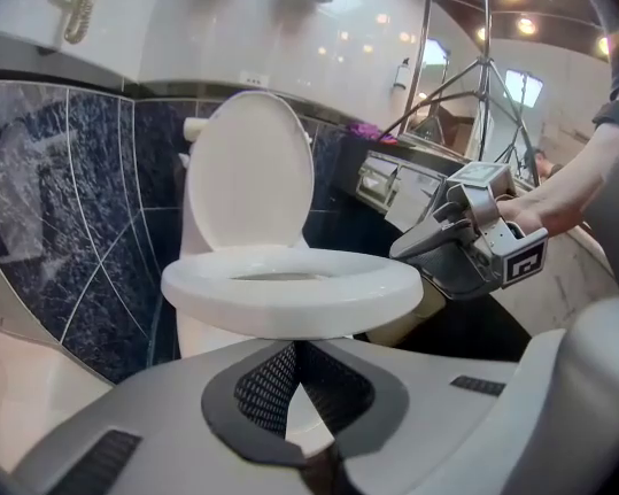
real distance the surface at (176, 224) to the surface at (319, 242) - 29 inches
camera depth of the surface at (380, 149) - 21 inches
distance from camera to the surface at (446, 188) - 15 inches
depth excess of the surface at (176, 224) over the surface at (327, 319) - 21 inches
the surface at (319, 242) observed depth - 40 inches
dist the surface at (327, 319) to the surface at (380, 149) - 25 inches
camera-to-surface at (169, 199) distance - 21 inches
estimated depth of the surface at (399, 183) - 19 inches
